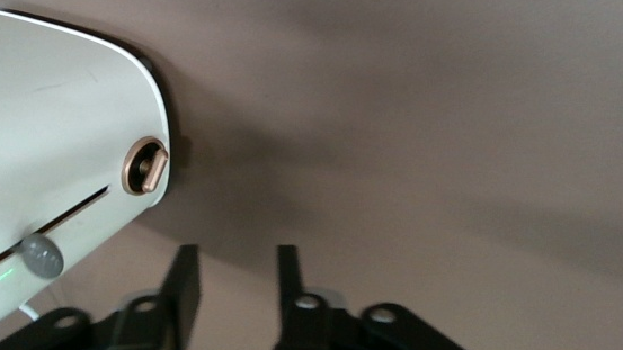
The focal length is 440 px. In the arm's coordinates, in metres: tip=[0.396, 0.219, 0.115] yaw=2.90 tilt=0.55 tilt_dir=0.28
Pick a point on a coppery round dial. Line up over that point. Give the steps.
Coppery round dial: pixel (145, 165)
Spot straight below the gripper: (345, 134)
Offset right in the picture ~ -0.112 m
Offset up in the picture ~ -0.025 m
Picture right, in the arm's axes = (cos(yaw), sin(yaw)) = (cos(2.90), sin(2.90)) = (-0.971, 0.239)
Picture up, in the arm's axes = (-sin(yaw), cos(yaw)) = (-0.239, -0.971)
Move = offset right * picture right + offset up * picture up = -0.112 * (-0.971, 0.239) + (-0.025) * (-0.239, -0.971) = (0.115, -0.002) m
New position = tip + move = (0.396, 0.219) + (0.115, -0.002) = (0.511, 0.217) m
Distance to move = sqrt(0.115**2 + (-0.002)**2) = 0.115 m
Lined up before the move (within 0.02 m)? 0.115 >= 0.02, so no
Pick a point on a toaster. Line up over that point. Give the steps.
Toaster: pixel (26, 167)
Spot straight below the gripper: (345, 134)
Offset right in the picture ~ -0.119 m
Offset up in the picture ~ 0.008 m (measured in the arm's xy plane; from this camera angle, the point appears below the landing spot)
Picture right, in the arm's axes = (cos(yaw), sin(yaw)) = (cos(2.90), sin(2.90)) = (-0.971, 0.239)
Picture up, in the arm's axes = (-sin(yaw), cos(yaw)) = (-0.239, -0.971)
Move = offset right * picture right + offset up * picture up = -0.119 * (-0.971, 0.239) + 0.008 * (-0.239, -0.971) = (0.114, -0.036) m
New position = tip + move = (0.396, 0.219) + (0.114, -0.036) = (0.510, 0.183) m
Distance to move = sqrt(0.114**2 + (-0.036)**2) = 0.120 m
Lined up before the move (within 0.02 m)? 0.120 >= 0.02, so no
